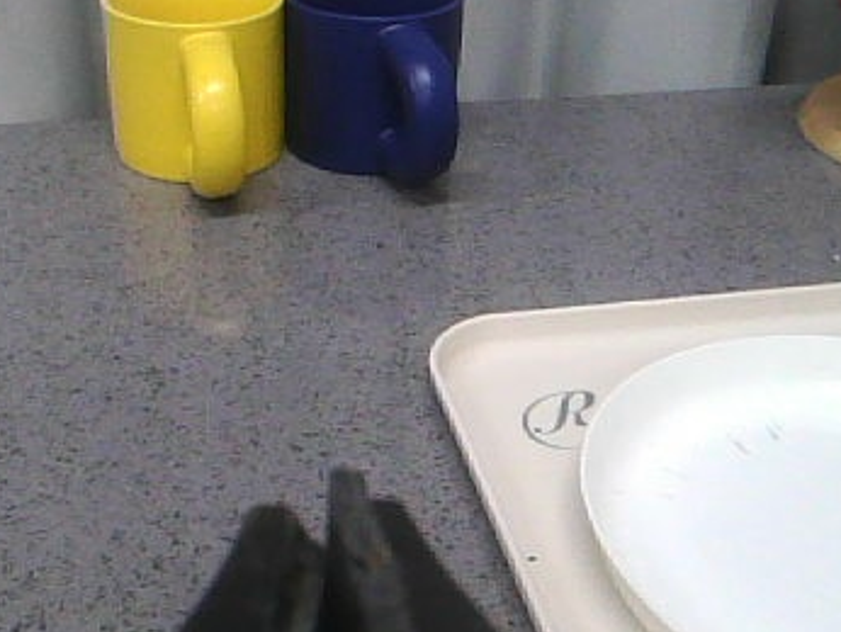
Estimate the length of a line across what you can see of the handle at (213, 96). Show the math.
Actual size ≈ 7.3 cm
Edge pixels: (209, 32), (220, 194)
Size in the image = √((220 - 209)² + (194 - 32)²) = 162 px
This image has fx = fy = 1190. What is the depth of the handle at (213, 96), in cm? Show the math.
Depth = focal length × actual size / size in the image = 1190 × 7.3 / 162 = 53.6 cm
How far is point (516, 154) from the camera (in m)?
0.61
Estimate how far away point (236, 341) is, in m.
0.46
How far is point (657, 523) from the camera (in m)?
0.37
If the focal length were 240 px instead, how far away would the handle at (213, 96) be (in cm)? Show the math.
Depth = focal length × actual size / size in the image = 240 × 7.3 / 162 = 10.8 cm
